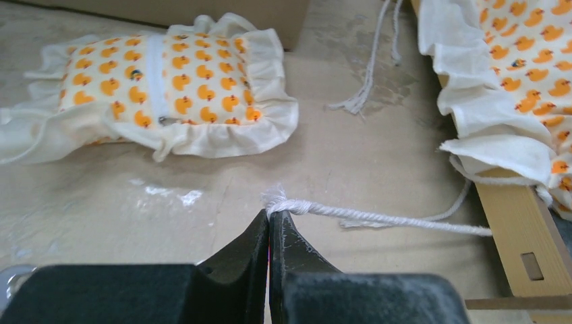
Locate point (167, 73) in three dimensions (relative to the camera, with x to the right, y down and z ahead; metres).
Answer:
(-0.116, -0.086, 0.273)

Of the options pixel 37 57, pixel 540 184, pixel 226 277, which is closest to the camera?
pixel 226 277

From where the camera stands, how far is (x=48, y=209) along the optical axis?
0.259 m

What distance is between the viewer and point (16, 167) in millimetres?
271

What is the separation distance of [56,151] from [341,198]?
26.3 centimetres

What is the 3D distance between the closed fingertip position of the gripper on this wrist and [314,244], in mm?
154

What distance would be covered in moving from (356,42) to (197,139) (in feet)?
0.988

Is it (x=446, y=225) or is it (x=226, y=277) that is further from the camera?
(x=446, y=225)

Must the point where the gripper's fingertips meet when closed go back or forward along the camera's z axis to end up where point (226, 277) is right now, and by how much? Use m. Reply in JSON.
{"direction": "back", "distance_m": 0.082}

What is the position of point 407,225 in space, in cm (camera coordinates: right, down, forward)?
(12.5, 6.5, 30.8)

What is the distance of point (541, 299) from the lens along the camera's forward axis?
0.713 feet

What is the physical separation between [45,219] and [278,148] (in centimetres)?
22.9

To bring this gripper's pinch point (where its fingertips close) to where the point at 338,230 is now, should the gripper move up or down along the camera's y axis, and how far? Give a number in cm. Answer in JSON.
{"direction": "down", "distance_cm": 4.4}

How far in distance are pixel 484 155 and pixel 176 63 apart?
11.57 inches

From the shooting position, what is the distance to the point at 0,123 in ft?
0.801

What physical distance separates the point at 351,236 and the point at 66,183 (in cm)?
28.2

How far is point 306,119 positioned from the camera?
35.6cm

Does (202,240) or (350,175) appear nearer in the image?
(202,240)

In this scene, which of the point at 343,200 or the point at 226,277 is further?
the point at 343,200

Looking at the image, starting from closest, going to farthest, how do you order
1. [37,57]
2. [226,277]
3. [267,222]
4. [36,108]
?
[226,277]
[267,222]
[36,108]
[37,57]

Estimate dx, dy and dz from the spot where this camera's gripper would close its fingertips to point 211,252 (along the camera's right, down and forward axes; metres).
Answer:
(-0.065, 0.057, 0.120)

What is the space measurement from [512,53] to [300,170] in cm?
26.1

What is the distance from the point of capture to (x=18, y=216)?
0.252 meters

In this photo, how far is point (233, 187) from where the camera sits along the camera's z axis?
30.0 cm

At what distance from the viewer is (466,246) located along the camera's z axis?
12.42 inches

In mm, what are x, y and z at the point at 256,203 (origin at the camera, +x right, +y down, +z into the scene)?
(-35, 40, 297)

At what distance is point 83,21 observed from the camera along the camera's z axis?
0.360 meters
